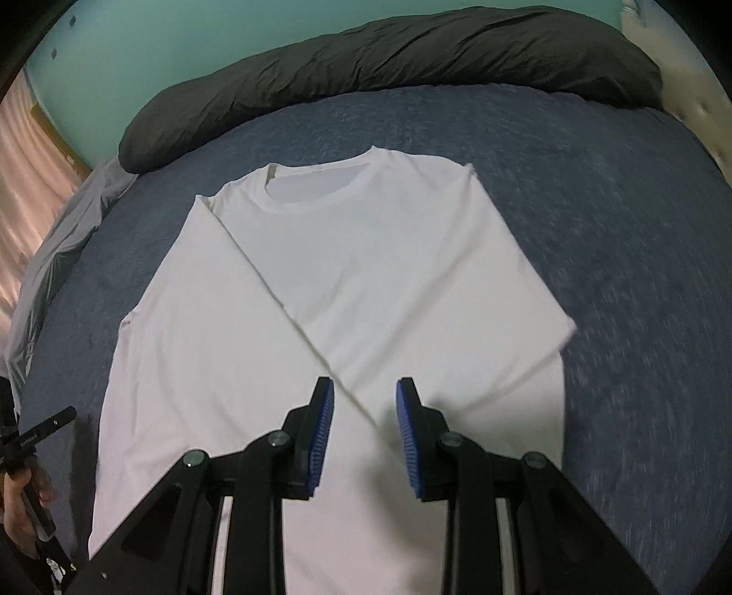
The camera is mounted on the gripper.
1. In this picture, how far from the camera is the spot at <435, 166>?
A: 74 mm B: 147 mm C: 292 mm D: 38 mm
C: 292 mm
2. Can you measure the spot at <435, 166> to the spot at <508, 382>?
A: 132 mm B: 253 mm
B: 253 mm
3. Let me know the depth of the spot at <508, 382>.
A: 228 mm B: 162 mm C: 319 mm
B: 162 mm
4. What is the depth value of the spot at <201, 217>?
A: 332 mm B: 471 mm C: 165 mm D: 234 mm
A: 332 mm
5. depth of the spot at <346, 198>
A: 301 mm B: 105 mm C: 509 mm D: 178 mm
A: 301 mm
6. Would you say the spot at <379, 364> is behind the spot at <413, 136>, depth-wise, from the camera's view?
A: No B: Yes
A: No
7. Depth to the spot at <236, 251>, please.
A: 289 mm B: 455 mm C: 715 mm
A: 289 mm
